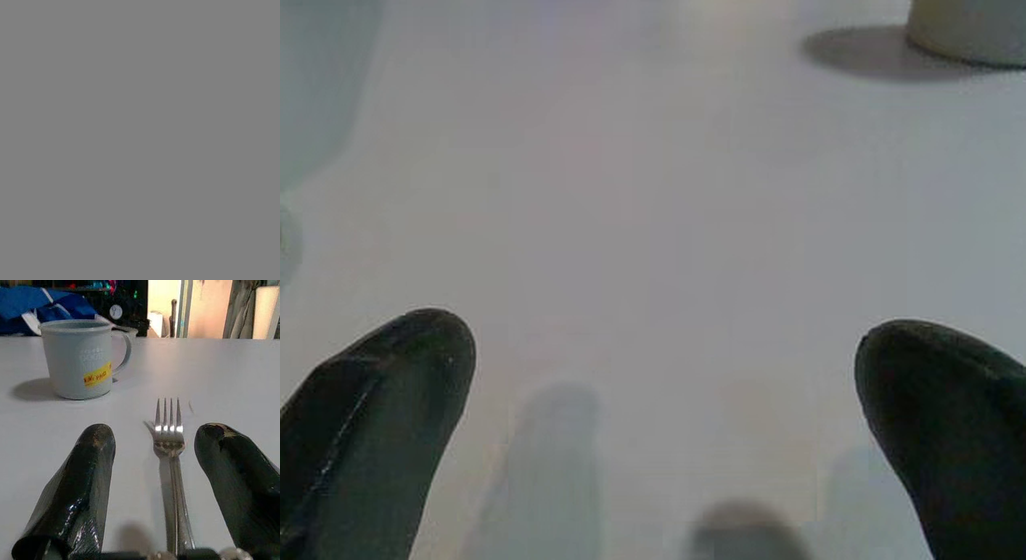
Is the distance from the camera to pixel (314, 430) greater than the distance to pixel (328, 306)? no
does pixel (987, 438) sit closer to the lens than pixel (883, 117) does yes
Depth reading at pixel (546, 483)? 0.121 meters
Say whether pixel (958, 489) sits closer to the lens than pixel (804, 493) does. yes
